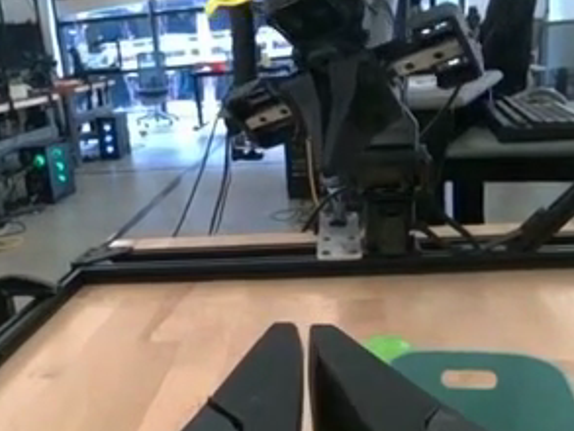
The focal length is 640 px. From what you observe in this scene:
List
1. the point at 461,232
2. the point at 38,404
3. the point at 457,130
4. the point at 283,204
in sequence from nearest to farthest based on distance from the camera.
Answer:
the point at 38,404 → the point at 461,232 → the point at 457,130 → the point at 283,204

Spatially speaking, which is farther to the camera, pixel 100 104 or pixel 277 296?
pixel 100 104

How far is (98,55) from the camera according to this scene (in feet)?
16.538

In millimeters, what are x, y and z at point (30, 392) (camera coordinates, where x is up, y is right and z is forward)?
(-143, -208, 494)

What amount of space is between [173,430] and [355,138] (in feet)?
0.777

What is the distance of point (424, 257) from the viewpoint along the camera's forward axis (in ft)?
2.282

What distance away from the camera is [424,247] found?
2.389 feet

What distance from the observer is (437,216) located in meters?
0.757

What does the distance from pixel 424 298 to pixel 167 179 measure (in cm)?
410.6

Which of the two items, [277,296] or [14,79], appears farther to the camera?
[14,79]

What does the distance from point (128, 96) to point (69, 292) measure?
4635 millimetres

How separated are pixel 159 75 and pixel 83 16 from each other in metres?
0.753

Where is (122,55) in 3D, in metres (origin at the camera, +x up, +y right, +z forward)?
(1.263, -1.310, 5.023)

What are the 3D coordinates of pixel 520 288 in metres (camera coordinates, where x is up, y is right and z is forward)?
(-0.073, 0.229, 0.636)

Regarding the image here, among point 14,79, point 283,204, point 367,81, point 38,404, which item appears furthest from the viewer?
point 14,79

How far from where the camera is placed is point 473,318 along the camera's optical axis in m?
0.579

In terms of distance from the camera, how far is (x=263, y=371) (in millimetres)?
84

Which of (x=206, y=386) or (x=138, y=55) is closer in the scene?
(x=206, y=386)

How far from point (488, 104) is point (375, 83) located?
2.842ft

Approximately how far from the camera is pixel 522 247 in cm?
69.4

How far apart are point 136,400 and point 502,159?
73.7 cm

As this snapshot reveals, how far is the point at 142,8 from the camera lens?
195.43 inches

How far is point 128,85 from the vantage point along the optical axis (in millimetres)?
5067
